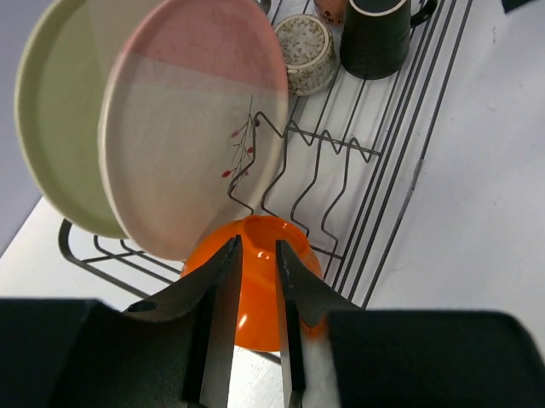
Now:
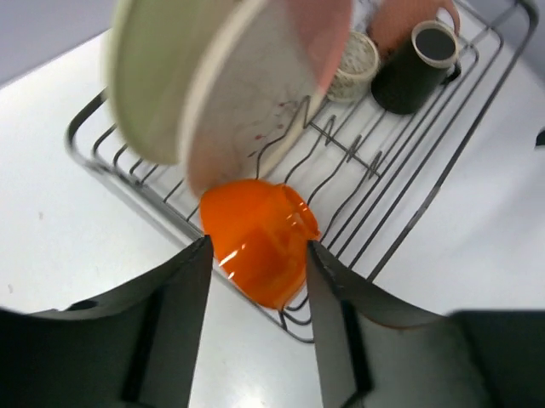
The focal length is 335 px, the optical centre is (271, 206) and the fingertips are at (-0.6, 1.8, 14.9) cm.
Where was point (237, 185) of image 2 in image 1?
[215, 235]
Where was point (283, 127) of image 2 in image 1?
[252, 151]
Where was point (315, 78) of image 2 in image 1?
[264, 88]
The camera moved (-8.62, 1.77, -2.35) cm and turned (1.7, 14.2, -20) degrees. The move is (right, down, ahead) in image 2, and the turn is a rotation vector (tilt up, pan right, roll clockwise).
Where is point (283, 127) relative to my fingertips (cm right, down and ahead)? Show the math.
Match in image 1: (252, 151)
Lens distortion: small
With the camera's turn undone = (252, 151) rotated by (-1.7, -14.2, 20) degrees = (187, 141)
Disparity in x = 187 - 283 = -96 px
Pixels from centre = 187 - 271 = -84 px
Depth = (focal length × move right - pixels from centre × move ahead) / disparity = (335 × (-8.62) - (-84) × (-2.35)) / (-96) = (-2887.7 - 197.4) / (-96) = -3085.1 / (-96) = 32.1 cm
Right of the camera = (x - centre x) × depth / focal length = (283 - 271) × 32.1 / 335 = 1.1 cm
Down from the camera = (y - centre y) × depth / focal length = (127 - 206) × 32.1 / 335 = -7.6 cm
From the fingertips = (right, down, depth) - fingertips = (1.1, -7.6, 32.1) - (-0.6, 1.8, 14.9) = (1.7, -9.4, 17.2) cm
Between the fingers? no
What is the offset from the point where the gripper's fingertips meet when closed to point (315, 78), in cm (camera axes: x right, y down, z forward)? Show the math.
Match in image 1: (264, 88)
Lens distortion: small
With the camera's turn undone = (264, 88) rotated by (-1.7, -14.2, 20) degrees = (221, 87)
Disparity in x = 221 - 315 = -94 px
Pixels from centre = 221 - 271 = -50 px
Depth = (focal length × move right - pixels from centre × move ahead) / disparity = (335 × (-8.62) - (-50) × (-2.35)) / (-94) = (-2887.7 - 117.5) / (-94) = -3005.2 / (-94) = 32.0 cm
Right of the camera = (x - centre x) × depth / focal length = (315 - 271) × 32.0 / 335 = 4.2 cm
Down from the camera = (y - centre y) × depth / focal length = (78 - 206) × 32.0 / 335 = -12.2 cm
From the fingertips = (right, down, depth) - fingertips = (4.2, -12.2, 32.0) - (-0.6, 1.8, 14.9) = (4.8, -14.0, 17.1) cm
Between the fingers? no
